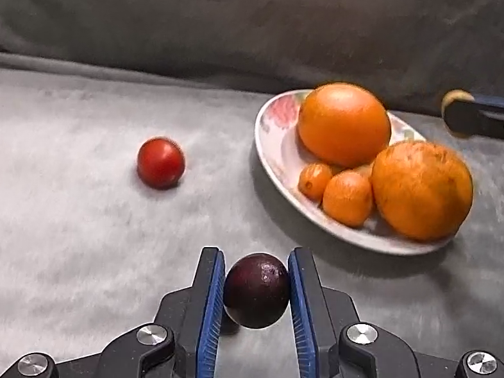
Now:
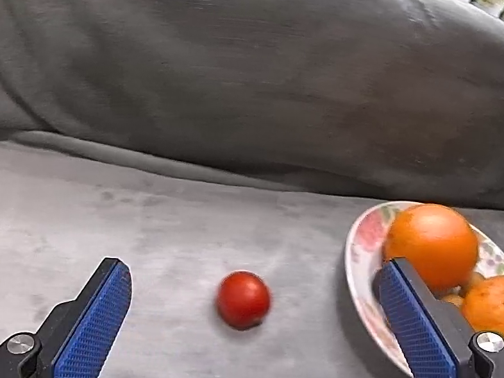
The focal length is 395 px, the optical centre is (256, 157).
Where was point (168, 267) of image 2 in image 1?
[97, 143]
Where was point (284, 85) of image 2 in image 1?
out of view
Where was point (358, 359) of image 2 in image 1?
[272, 219]
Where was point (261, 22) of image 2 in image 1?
out of view
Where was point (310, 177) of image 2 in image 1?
[231, 76]
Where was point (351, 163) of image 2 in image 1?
[268, 61]
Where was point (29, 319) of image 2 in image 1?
out of view
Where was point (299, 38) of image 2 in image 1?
out of view
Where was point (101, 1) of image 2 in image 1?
out of view
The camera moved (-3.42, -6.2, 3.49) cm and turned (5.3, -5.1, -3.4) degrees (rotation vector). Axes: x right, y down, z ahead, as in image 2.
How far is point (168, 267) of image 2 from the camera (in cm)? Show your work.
Match in image 1: (97, 143)
Lens distortion: too large to triangulate
Depth by eye ≈ 24.5 cm
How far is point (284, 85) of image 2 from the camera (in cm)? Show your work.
Match in image 1: out of view, so can't triangulate
Depth by eye ≈ 28.2 cm
